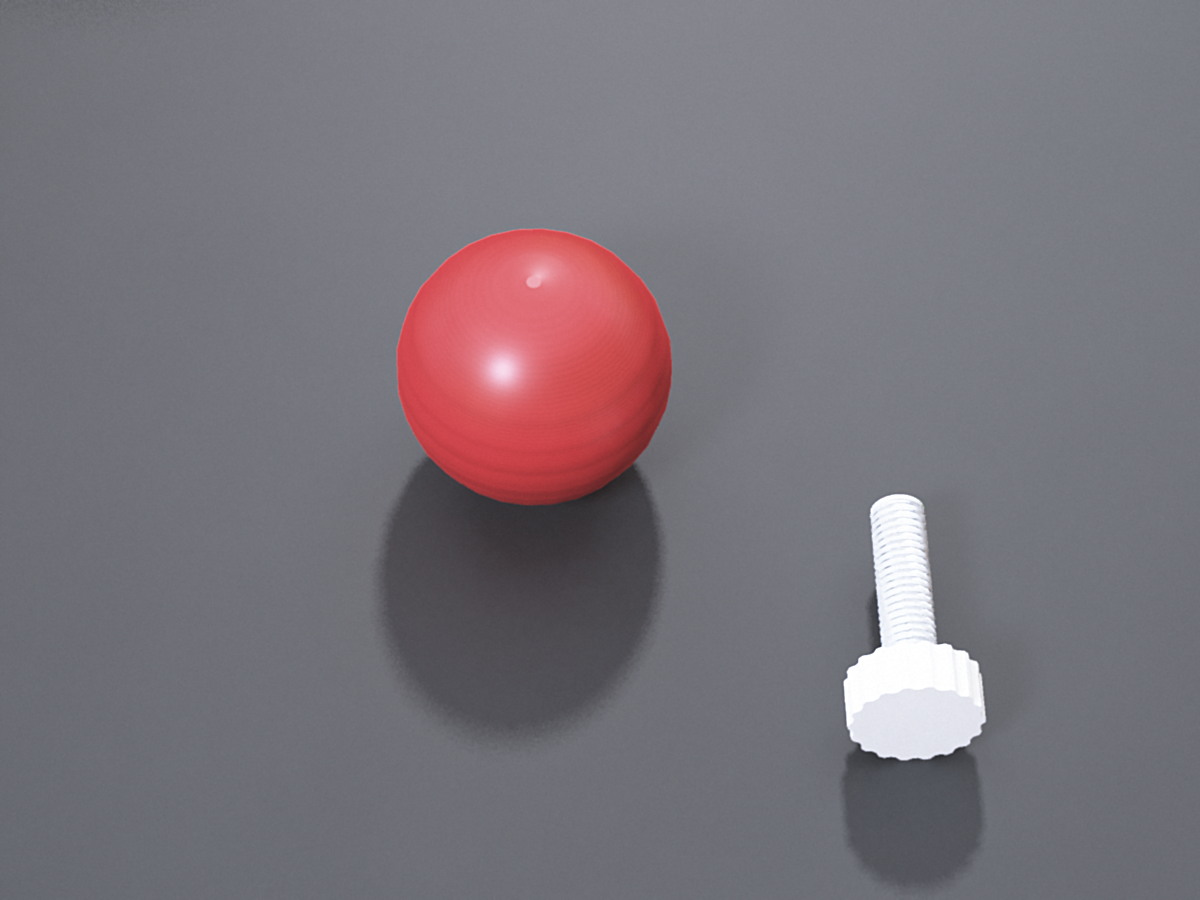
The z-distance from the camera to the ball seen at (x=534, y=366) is 25.2 inches.
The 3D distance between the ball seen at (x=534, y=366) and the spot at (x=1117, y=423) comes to 3.7 inches.
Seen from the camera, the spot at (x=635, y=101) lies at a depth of 28.2 inches.
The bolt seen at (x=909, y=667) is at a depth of 24.9 inches.
